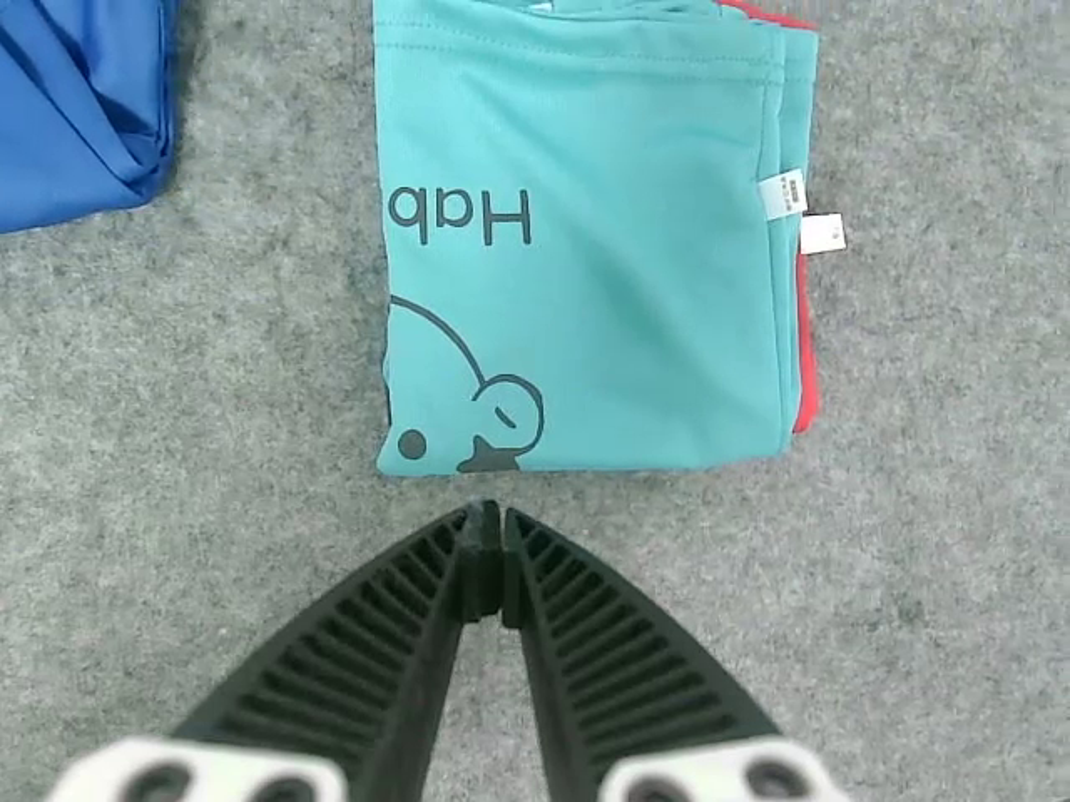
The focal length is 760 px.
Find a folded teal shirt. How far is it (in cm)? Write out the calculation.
Pixel: (585, 251)
Opposite edges: (385, 238), (801, 238)
Apparent span = 801 - 385 = 416 px
Actual span: about 14.2 cm
Depth = focal length * actual span / apparent span = 760 * 14.2 / 416 = 25.9 cm
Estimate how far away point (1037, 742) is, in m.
0.338
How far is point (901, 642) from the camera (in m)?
0.324
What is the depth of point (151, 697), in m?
0.266
